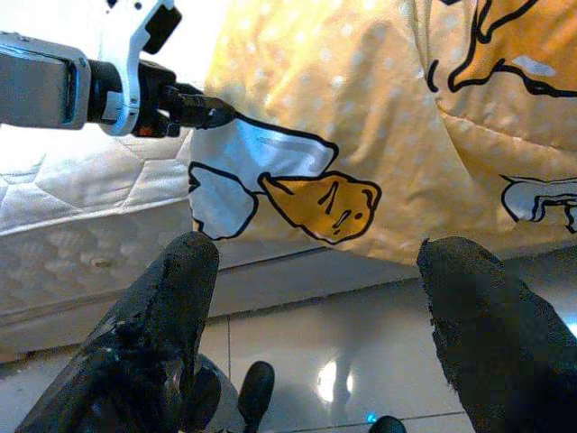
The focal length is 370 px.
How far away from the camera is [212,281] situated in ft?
0.318

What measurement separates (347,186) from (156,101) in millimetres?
219

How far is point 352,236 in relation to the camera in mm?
466

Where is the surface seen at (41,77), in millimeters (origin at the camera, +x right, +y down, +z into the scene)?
(-149, -83, 221)

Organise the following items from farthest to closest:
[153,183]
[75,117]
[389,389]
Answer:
[389,389]
[153,183]
[75,117]

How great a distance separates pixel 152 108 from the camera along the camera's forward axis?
0.923 feet

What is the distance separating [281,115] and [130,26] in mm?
152

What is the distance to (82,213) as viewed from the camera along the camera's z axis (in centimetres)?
46.3

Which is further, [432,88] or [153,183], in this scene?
[153,183]

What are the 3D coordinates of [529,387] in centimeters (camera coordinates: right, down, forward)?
(4.0, 2.9, 6.1)

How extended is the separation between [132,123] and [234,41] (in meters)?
0.150

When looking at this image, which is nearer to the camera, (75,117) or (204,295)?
(204,295)

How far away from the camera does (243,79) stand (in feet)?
1.191

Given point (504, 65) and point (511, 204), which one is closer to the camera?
point (504, 65)

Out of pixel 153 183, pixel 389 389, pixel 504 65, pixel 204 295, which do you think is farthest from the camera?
pixel 389 389

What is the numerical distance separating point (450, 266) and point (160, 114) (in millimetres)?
263

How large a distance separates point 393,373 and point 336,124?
0.577 meters

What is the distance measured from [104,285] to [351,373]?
511mm

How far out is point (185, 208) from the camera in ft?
1.518

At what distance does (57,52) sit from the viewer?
0.744 feet

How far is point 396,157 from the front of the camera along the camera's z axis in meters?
0.370

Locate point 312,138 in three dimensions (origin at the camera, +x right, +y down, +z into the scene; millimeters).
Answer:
(24, -75, 360)

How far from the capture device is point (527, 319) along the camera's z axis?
0.216 ft
